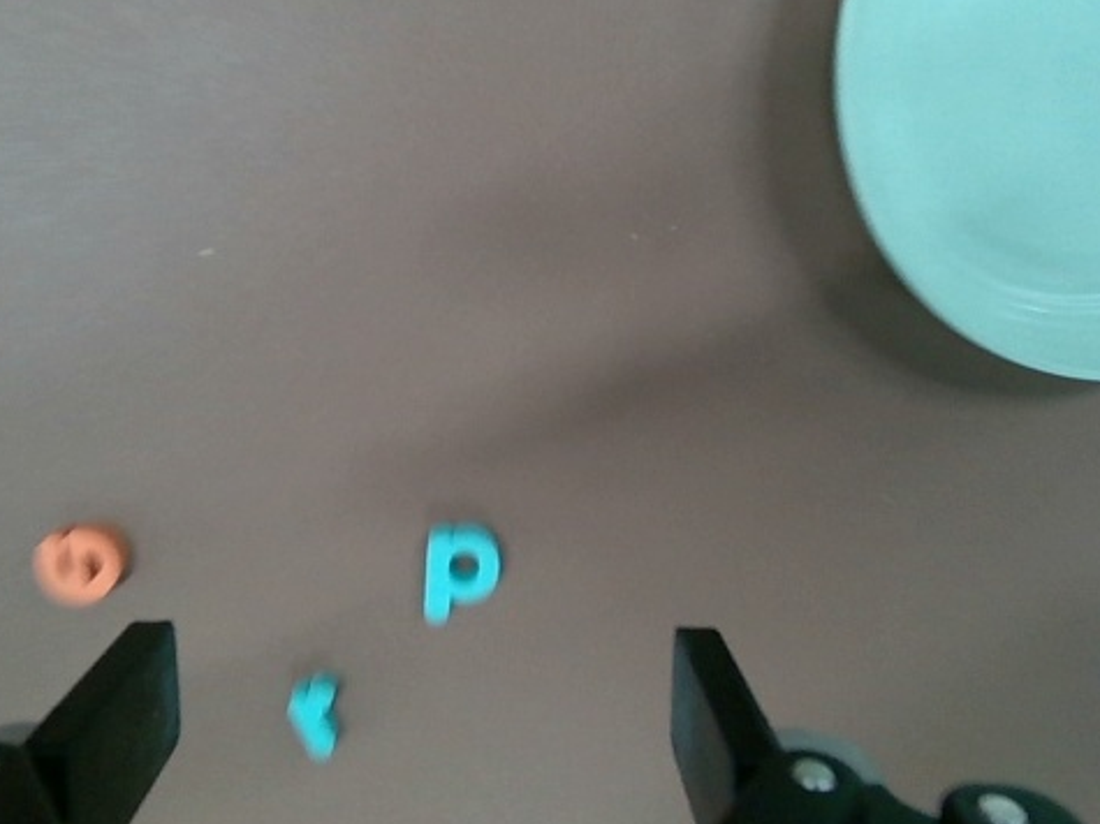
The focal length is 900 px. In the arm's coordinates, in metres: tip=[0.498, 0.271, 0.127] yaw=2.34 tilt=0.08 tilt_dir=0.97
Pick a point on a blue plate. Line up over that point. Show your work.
Blue plate: at (1034, 31)
Spot straight below the gripper: (448, 426)
Error right in the image ~ 0.178 m
Error up in the image ~ 0.124 m
Image right, in the arm's axes = (cos(yaw), sin(yaw)) = (cos(2.34), sin(2.34)) = (-0.696, 0.718)
Image up, in the arm's axes = (-sin(yaw), cos(yaw)) = (-0.718, -0.696)
Move = error right * image right + error up * image up = 0.178 * (-0.696, 0.718) + 0.124 * (-0.718, -0.696) = (-0.213, 0.042) m
Goal = tip + move = (0.498, 0.271) + (-0.213, 0.042) = (0.285, 0.313) m
Length of the move = sqrt((-0.213)**2 + 0.042**2) = 0.217 m
Lined up before moving (within 0.02 m)? 0.217 >= 0.02, so no
